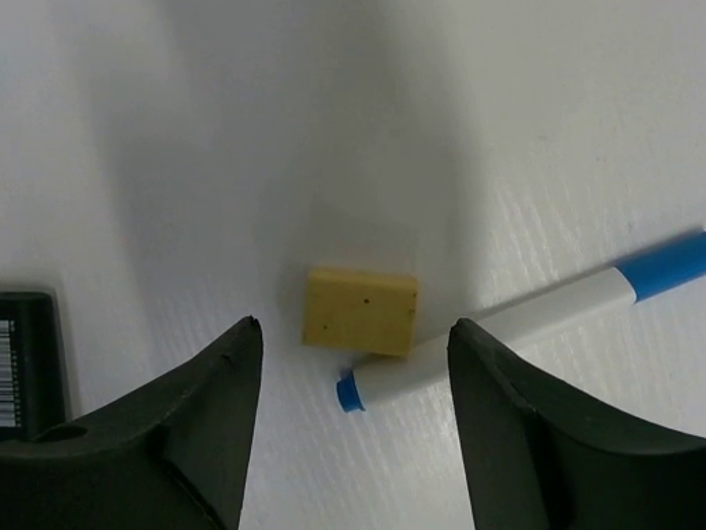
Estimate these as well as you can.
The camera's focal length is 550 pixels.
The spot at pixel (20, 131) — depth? 6.2 inches
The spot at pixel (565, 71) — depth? 5.9 inches
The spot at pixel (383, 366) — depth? 6.6 inches
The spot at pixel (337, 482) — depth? 7.0 inches
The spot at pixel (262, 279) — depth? 6.5 inches
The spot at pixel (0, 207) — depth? 6.3 inches
